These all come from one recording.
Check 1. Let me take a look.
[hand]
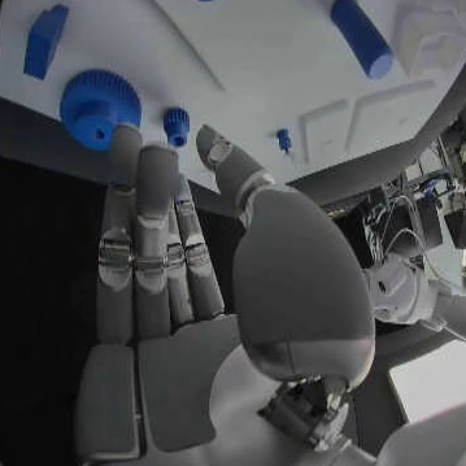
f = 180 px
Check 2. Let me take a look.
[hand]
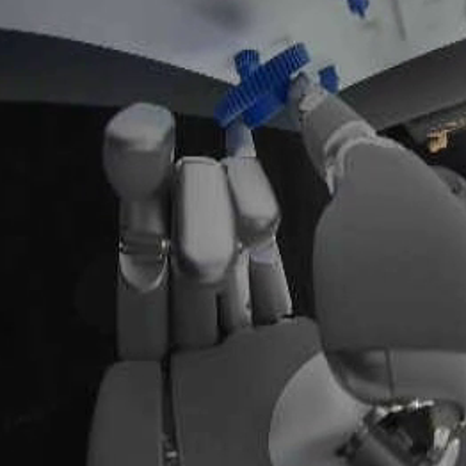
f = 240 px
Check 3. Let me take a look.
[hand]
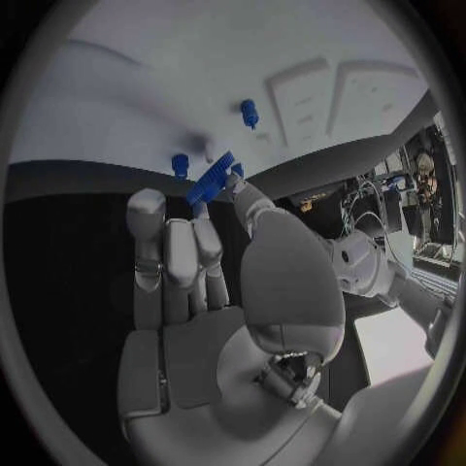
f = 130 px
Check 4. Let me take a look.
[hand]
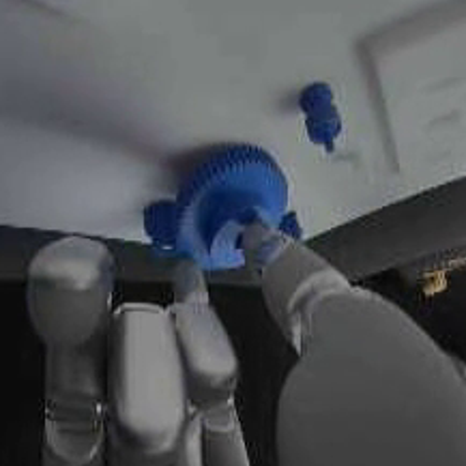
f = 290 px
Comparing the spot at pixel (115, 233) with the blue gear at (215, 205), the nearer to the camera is the blue gear at (215, 205).
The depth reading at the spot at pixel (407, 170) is 171 millimeters.
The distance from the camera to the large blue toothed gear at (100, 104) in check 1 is 77 millimeters.
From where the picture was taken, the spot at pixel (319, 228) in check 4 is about 257 millimeters away.
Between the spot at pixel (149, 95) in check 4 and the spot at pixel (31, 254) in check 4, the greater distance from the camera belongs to the spot at pixel (31, 254) in check 4.
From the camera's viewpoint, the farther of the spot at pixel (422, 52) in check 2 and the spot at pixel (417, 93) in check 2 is the spot at pixel (417, 93) in check 2.
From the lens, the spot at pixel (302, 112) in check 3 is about 99 millimeters away.
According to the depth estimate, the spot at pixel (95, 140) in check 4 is 109 millimeters from the camera.
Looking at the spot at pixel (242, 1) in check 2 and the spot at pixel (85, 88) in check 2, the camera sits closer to the spot at pixel (242, 1) in check 2.
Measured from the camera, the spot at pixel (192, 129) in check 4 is 120 millimeters away.
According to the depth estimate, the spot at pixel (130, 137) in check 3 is 90 millimeters from the camera.
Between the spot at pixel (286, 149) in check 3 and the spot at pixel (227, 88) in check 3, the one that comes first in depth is the spot at pixel (227, 88) in check 3.
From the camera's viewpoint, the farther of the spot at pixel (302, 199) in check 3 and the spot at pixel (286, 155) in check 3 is the spot at pixel (302, 199) in check 3.
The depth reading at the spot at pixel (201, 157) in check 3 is 164 millimeters.
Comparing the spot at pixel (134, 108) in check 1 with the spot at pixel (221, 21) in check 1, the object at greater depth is the spot at pixel (134, 108) in check 1.
